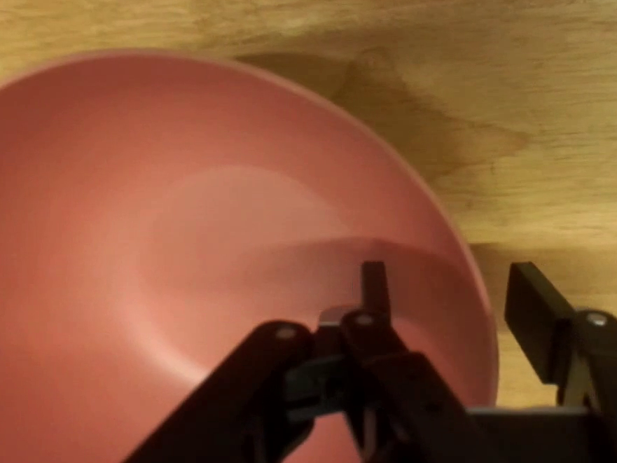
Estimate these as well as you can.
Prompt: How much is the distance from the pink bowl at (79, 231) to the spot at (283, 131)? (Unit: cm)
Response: ~8.8 cm

